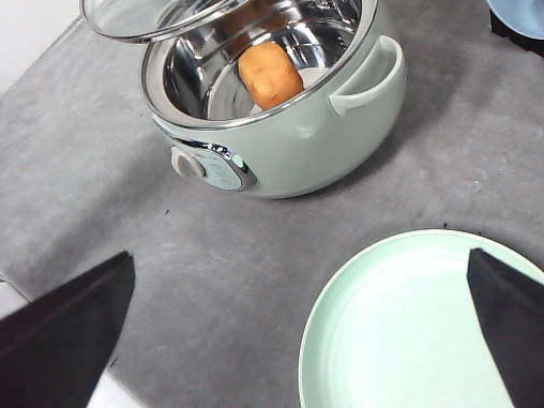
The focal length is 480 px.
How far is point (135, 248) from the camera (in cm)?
52.4
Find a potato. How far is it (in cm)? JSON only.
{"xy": [272, 74], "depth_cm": 46.0}
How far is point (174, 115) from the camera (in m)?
0.433
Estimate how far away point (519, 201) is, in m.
0.403
